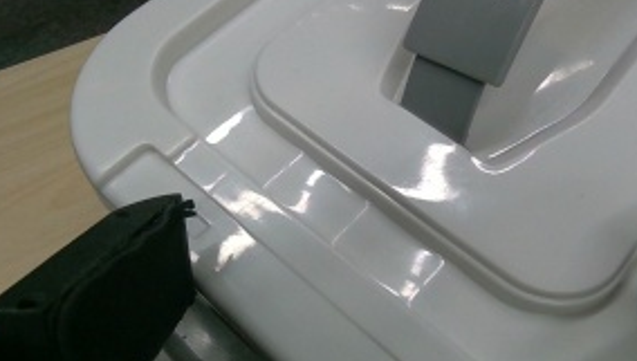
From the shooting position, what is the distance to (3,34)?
4.242 feet

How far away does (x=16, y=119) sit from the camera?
30.4cm

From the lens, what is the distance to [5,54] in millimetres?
1255

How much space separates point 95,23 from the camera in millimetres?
1286

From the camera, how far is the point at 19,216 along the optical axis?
0.884 ft

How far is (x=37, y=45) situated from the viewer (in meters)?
1.26

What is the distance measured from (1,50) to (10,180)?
1.19 metres

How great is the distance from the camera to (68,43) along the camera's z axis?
1.26 m

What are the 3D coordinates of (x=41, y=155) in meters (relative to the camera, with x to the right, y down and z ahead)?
(-0.152, -0.013, 0.288)

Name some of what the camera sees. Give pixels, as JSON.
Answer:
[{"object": "handle", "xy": [483, 12]}]

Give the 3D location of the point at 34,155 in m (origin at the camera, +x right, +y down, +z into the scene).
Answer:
(-0.156, -0.013, 0.288)

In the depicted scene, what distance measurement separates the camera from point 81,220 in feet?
0.86
